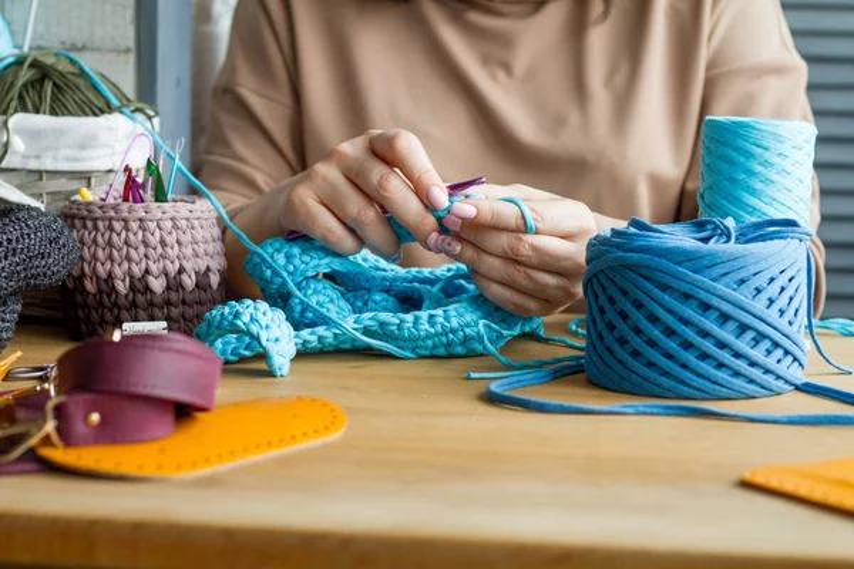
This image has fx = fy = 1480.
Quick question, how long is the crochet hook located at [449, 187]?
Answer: 169 mm.
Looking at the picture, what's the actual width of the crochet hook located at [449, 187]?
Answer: 9 mm.
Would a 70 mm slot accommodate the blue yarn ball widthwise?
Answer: No.
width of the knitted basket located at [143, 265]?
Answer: 129 mm.
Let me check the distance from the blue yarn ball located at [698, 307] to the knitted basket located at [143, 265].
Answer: 432 mm.
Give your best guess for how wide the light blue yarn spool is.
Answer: 86 mm.
